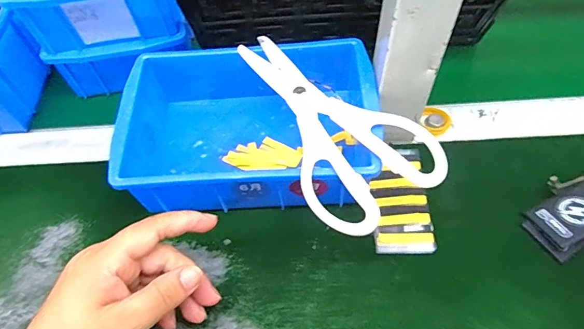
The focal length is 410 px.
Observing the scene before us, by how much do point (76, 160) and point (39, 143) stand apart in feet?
0.14

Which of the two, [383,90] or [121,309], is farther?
[383,90]

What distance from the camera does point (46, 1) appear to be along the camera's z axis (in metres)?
0.32

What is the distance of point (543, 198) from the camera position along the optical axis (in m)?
0.33

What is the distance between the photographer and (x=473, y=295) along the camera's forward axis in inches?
11.74

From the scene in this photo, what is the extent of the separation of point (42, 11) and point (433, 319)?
0.39m

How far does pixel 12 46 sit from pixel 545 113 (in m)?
0.51

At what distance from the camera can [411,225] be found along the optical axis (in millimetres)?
328

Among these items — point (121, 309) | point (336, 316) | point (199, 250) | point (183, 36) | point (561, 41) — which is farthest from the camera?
point (561, 41)

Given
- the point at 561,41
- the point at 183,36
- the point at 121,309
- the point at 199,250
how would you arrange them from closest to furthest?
the point at 121,309 < the point at 199,250 < the point at 183,36 < the point at 561,41

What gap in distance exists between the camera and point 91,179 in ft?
1.22

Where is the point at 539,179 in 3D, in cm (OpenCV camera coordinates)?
(20.6, 1.3, 34.4)

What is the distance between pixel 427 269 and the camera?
0.31 metres

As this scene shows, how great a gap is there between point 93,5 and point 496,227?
1.228 ft

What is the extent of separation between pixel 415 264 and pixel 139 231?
19.9cm

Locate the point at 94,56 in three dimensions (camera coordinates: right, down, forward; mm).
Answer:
(-183, -100, 383)

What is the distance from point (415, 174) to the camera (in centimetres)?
27.3

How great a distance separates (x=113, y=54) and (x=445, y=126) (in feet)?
1.03

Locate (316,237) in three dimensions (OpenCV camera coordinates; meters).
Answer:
(0.019, 0.058, 0.331)

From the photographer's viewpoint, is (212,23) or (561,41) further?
(561,41)

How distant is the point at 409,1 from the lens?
0.829ft

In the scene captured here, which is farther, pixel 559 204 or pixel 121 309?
pixel 559 204

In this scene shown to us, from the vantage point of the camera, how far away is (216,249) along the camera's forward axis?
13.03 inches
